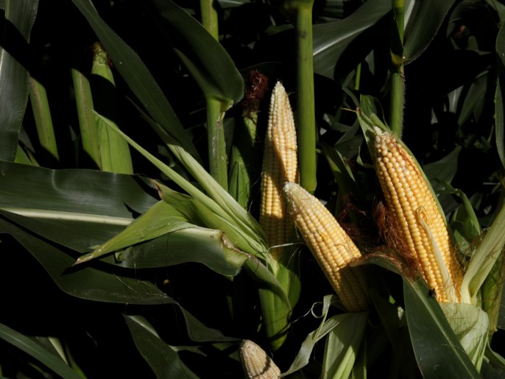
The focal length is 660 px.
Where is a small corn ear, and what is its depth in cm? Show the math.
Pixel: (278, 170)
Edges: (275, 255), (280, 82)
Size in pixels = √((280 − 275)² + (255 − 82)²) = 173 px
True size ≈ 17.4 cm
Distance from the camera = focal length × true size ÷ size in pixels = 660 × 17.4 ÷ 173 = 66.4 cm
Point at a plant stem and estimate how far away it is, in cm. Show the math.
Pixel: (86, 116)
Edges: (76, 69), (98, 168)
Size in pixels = √((98 − 76)² + (168 − 69)²) = 101 px
True size ≈ 11.5 cm
Distance from the camera = focal length × true size ÷ size in pixels = 660 × 11.5 ÷ 101 = 75.1 cm
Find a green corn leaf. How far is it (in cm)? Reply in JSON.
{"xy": [39, 356], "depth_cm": 77.3}
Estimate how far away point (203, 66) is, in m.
0.646
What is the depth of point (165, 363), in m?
0.737
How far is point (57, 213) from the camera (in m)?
0.658
